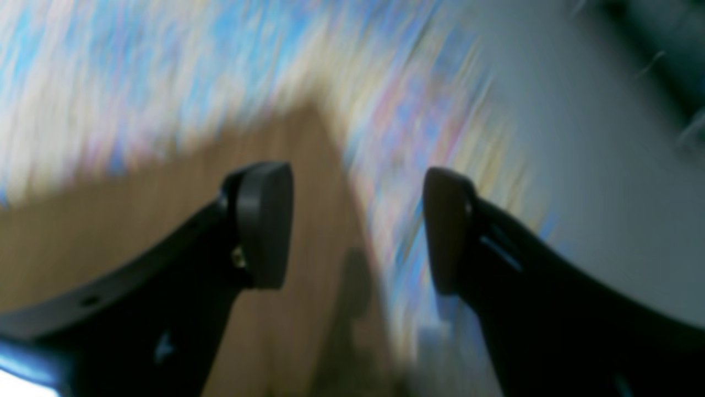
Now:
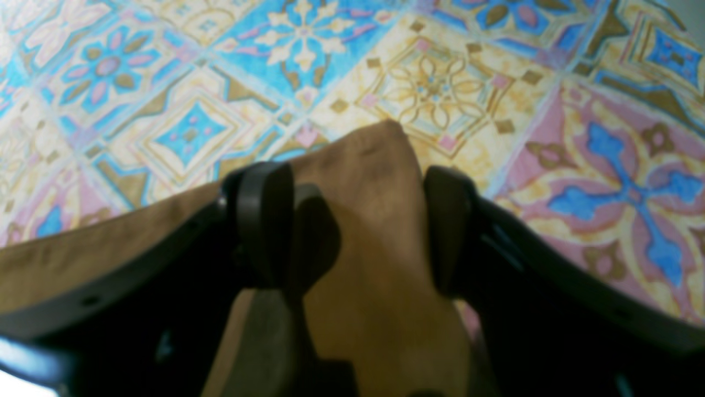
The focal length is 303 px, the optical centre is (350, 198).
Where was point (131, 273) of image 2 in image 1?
on the gripper
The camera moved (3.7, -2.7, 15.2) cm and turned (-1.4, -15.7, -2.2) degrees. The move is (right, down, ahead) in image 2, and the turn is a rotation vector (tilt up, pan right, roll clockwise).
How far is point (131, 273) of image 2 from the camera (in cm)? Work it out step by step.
In image 1: it moves with the camera, so can't triangulate
Estimated depth ~ 6.0 cm
